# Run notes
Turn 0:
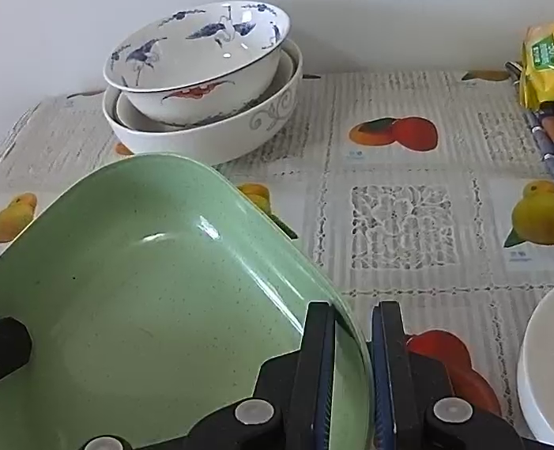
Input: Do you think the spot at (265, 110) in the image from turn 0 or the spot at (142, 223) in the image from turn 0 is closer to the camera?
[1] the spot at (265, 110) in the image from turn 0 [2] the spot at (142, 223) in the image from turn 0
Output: [2]
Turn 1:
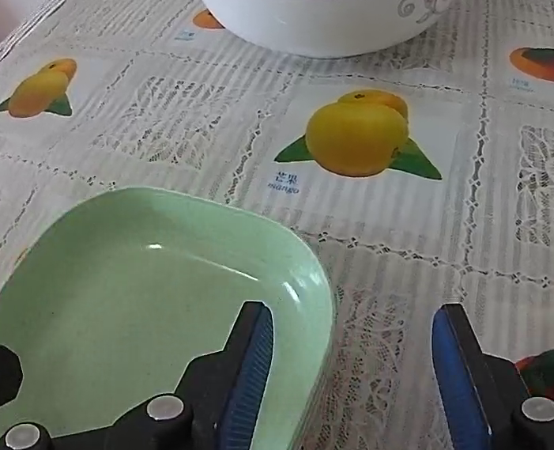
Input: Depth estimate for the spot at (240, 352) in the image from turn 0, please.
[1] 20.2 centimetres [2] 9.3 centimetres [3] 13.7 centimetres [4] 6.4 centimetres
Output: [3]
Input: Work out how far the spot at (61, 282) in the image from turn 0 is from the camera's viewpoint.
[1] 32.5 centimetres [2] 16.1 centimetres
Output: [2]
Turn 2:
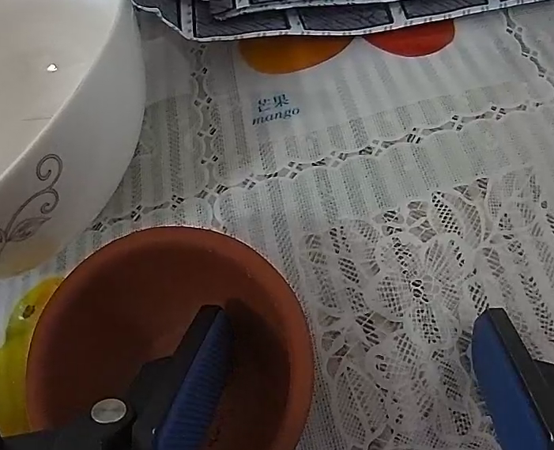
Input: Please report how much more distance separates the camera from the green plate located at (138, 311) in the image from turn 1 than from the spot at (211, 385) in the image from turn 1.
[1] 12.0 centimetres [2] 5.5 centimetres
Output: [1]
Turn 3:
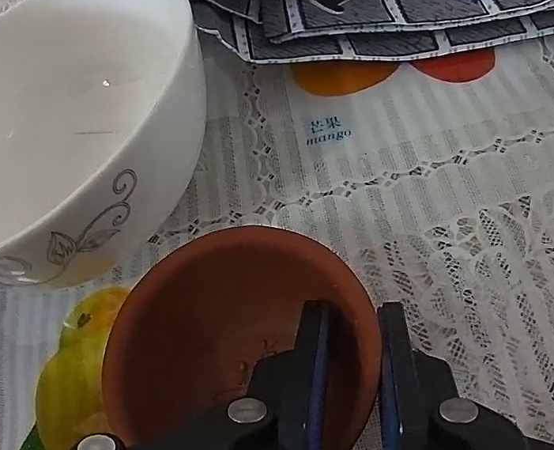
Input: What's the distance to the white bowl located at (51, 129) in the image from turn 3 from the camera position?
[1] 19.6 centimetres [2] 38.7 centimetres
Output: [1]
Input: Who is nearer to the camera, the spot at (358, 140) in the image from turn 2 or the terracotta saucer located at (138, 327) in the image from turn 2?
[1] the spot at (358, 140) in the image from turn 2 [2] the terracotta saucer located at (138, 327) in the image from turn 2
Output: [2]
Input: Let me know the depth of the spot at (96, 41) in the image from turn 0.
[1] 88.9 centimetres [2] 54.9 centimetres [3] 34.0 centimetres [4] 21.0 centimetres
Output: [2]
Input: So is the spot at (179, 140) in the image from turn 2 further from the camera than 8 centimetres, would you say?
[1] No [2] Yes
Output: [2]
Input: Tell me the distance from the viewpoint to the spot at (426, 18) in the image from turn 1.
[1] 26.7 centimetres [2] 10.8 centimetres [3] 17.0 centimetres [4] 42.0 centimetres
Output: [1]
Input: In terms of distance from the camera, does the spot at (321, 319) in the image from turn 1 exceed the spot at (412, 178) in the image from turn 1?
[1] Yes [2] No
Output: [2]
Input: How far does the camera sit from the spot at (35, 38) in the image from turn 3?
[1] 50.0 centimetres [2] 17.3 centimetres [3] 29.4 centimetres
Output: [2]
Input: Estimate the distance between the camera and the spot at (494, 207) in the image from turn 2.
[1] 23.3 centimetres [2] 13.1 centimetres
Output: [2]
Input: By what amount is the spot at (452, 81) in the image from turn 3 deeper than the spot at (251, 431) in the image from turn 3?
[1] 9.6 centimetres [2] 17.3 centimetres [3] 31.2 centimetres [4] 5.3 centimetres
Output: [1]
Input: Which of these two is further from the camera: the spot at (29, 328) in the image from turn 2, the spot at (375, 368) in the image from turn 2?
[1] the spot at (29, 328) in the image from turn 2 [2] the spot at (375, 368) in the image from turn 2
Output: [1]
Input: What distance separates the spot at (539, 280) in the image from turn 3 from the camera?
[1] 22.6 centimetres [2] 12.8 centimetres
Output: [2]
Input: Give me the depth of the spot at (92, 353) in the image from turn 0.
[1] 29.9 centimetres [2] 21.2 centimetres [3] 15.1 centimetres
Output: [3]
